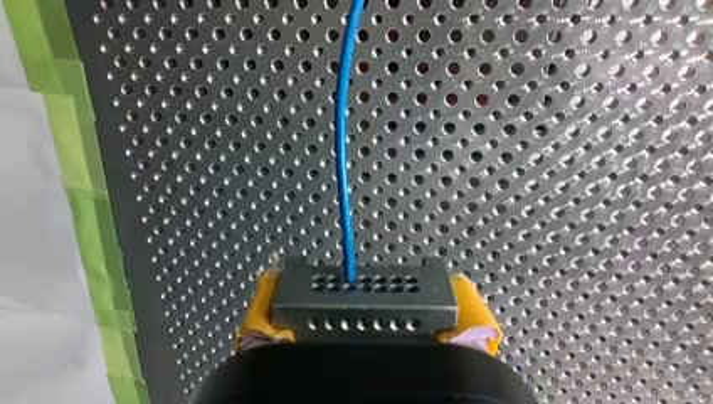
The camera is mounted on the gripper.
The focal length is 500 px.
What's the camera's distance to the point at (174, 223)? Give it in millimeters. No need to be exact. Digits only.
431
Any idea how far the point at (268, 224) is from the point at (42, 339)? Give it in millimeters. No need to be exact. Digits only.
317
Work out how far the point at (555, 241) is from the camera's viewpoint. Give it in millimeters. No need to be exact. Digits only.
376
